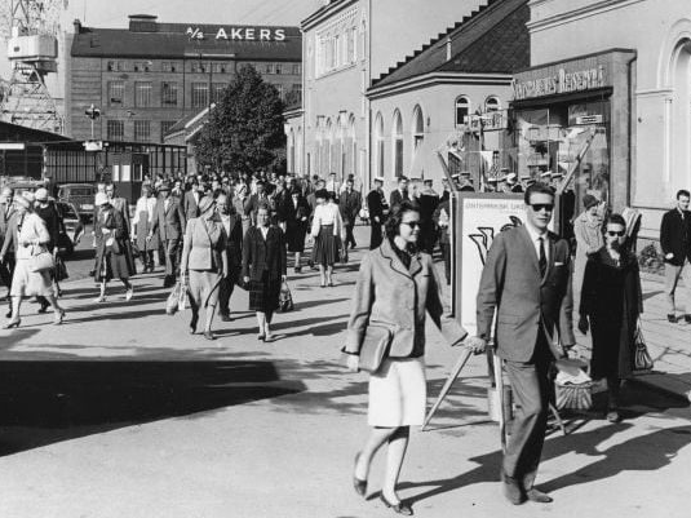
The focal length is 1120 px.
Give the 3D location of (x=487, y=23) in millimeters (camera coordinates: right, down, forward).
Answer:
(5611, -9283, 44084)

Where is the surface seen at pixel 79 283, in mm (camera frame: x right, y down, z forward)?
(-5119, 472, 21539)

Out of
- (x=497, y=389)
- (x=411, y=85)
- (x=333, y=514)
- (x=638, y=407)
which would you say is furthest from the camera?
(x=411, y=85)

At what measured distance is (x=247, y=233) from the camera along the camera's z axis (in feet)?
46.7

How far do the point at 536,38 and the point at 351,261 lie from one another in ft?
24.7

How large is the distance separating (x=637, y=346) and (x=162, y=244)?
44.7ft

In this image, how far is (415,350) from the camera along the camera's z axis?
23.0 ft

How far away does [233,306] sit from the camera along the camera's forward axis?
17.8 meters

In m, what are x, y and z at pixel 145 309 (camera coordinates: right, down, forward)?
(-3.09, 0.78, 17.27)

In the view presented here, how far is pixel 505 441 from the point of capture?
807 cm

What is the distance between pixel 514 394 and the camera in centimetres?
705

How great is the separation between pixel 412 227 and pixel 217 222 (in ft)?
25.0

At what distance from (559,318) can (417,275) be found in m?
1.21

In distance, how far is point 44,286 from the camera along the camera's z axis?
1559cm

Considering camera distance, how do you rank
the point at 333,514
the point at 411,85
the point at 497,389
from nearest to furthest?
the point at 333,514 < the point at 497,389 < the point at 411,85

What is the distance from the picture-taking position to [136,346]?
13.5m

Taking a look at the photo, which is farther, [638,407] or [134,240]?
[134,240]

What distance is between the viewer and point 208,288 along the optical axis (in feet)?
47.1

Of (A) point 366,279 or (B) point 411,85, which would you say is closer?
(A) point 366,279

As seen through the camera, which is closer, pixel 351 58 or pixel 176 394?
pixel 176 394

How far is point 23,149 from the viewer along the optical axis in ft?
153

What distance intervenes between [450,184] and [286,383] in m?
2.58

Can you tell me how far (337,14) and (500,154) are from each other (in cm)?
2411
